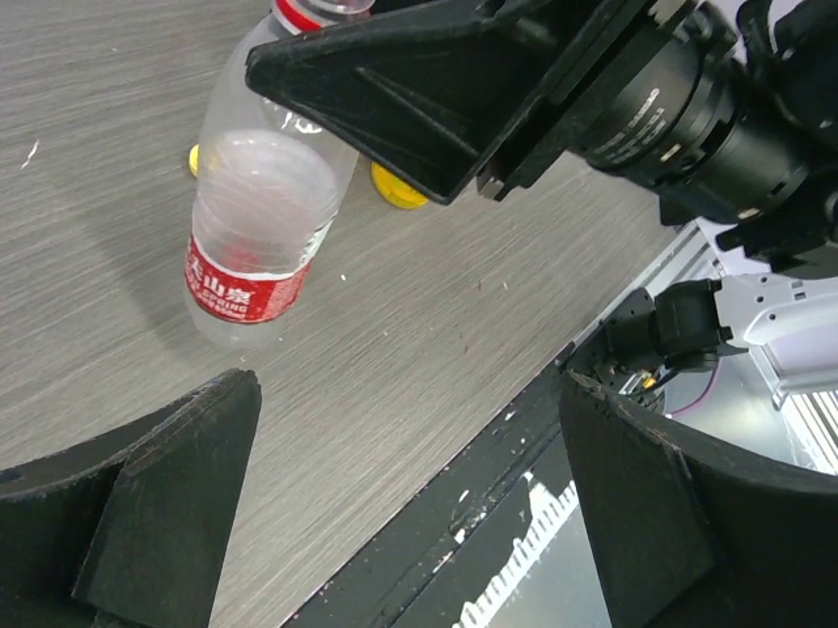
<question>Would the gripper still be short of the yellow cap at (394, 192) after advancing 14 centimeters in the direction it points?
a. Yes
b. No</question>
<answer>a</answer>
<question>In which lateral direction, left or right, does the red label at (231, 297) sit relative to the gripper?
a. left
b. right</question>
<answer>a</answer>
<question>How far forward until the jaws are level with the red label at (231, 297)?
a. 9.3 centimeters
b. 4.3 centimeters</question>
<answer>a</answer>
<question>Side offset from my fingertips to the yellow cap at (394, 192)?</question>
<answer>Left: 1.8 centimeters</answer>
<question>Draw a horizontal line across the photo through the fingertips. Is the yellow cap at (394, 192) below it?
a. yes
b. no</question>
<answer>b</answer>
